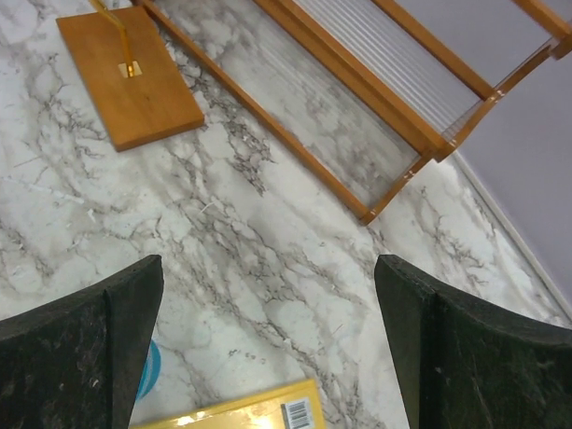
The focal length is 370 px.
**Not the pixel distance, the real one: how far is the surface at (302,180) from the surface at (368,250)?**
13.3 cm.

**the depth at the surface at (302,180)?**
52.2 cm.

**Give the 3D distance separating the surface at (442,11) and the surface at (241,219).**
41.9 cm.

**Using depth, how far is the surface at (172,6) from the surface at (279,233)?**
40.4 cm.

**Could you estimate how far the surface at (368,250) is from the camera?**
50.8 cm.

